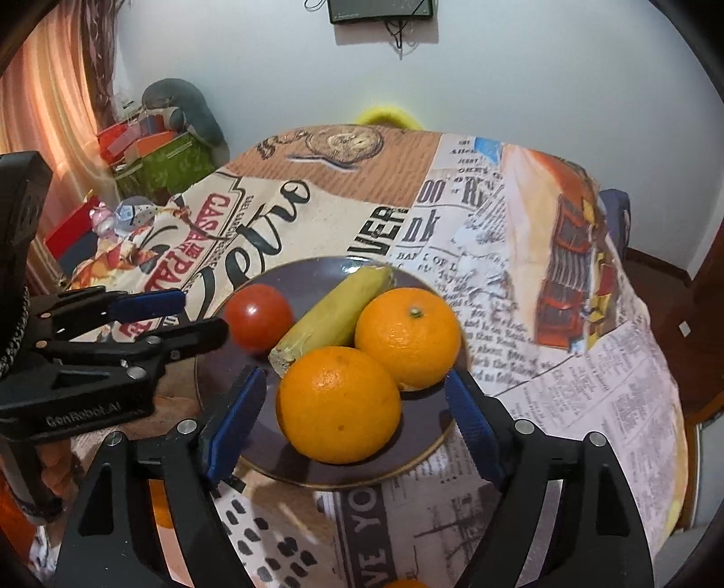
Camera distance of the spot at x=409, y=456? 136 millimetres.
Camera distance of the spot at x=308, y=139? 423 millimetres.
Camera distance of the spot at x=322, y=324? 179 millimetres.
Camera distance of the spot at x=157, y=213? 310 millimetres.
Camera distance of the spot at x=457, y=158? 373 millimetres.
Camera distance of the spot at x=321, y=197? 353 millimetres.
